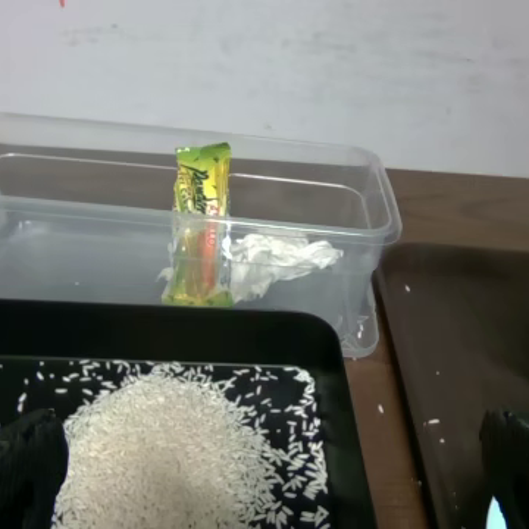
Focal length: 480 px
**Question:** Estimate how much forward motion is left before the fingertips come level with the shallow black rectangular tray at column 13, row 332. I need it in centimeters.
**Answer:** 18.1 cm

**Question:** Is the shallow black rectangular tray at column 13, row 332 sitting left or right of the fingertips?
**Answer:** left

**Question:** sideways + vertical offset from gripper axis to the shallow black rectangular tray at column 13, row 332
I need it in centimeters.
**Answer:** left by 16.3 cm; down by 9.9 cm

